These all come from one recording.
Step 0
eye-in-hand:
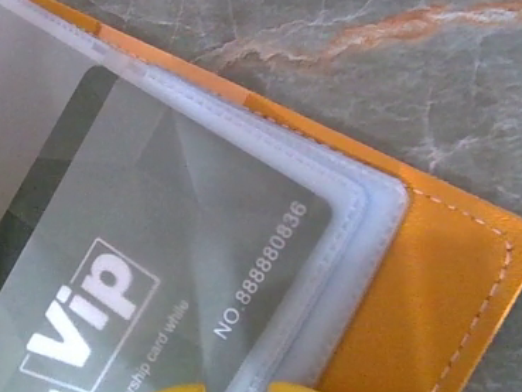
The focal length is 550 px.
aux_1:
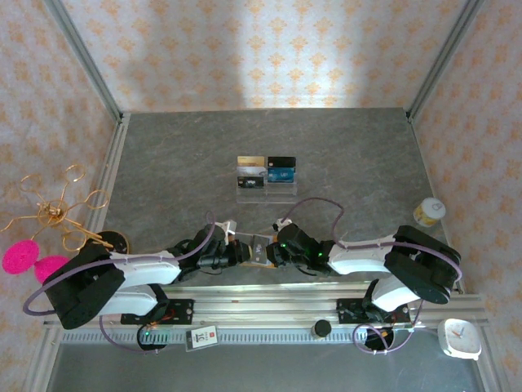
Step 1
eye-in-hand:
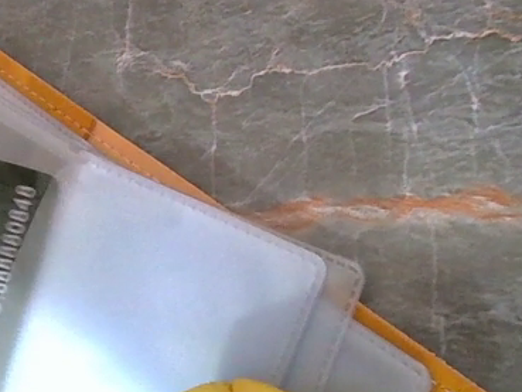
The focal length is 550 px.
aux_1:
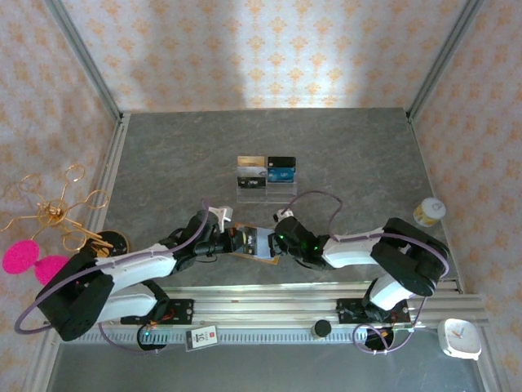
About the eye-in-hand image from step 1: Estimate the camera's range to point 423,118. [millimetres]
102
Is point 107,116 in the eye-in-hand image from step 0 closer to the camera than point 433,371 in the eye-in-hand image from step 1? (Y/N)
N
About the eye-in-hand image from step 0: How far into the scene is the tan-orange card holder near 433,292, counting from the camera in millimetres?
91
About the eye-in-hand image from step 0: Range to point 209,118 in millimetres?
103
